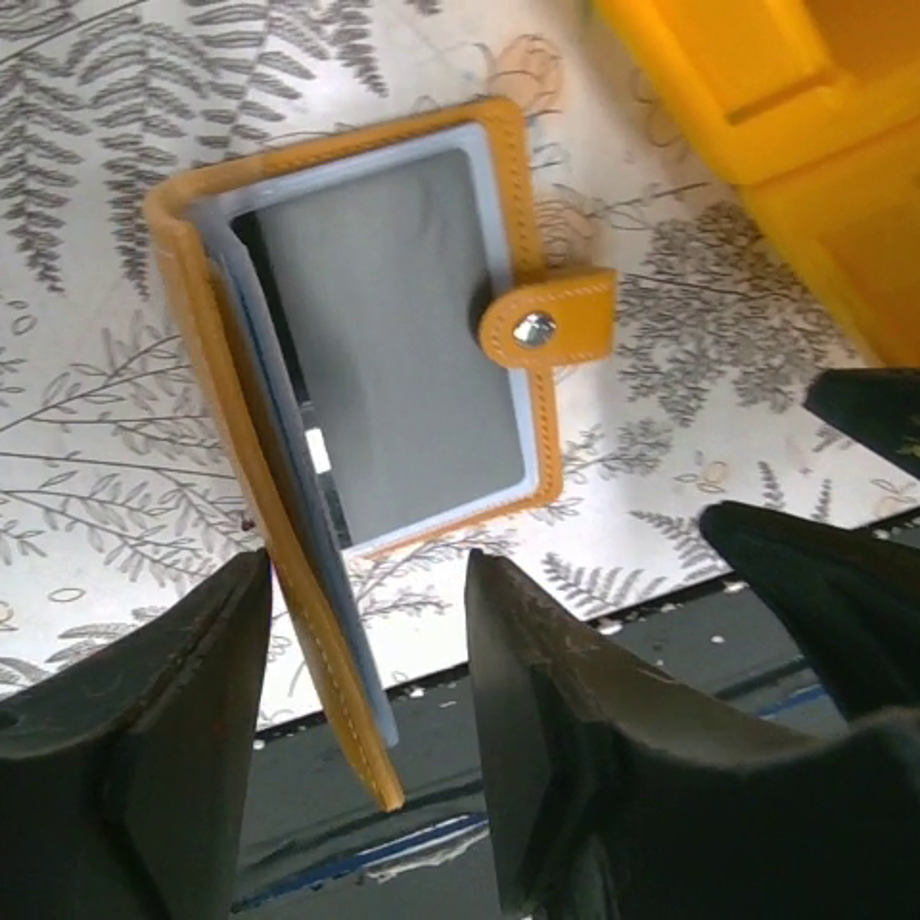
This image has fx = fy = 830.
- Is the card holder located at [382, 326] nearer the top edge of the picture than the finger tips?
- yes
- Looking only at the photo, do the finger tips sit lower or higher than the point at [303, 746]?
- higher
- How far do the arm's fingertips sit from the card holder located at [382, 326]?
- 6.5 centimetres
